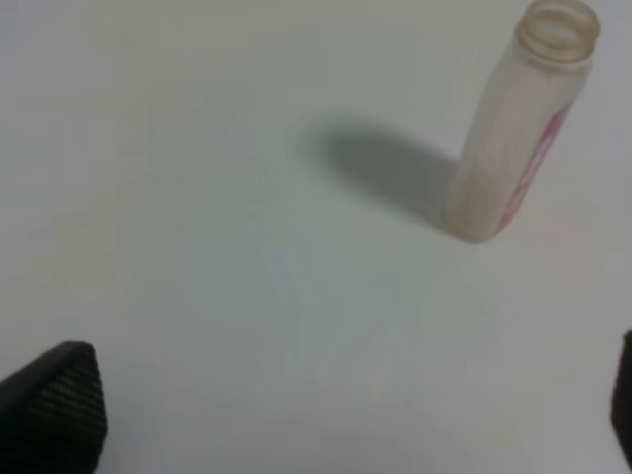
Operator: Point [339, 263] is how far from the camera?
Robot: Roughly 15.6 inches from the viewpoint.
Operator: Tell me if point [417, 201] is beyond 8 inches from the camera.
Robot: Yes
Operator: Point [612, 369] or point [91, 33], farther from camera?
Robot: Point [91, 33] is the farther one.
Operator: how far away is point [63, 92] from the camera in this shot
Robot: Somewhere near 18.7 inches.
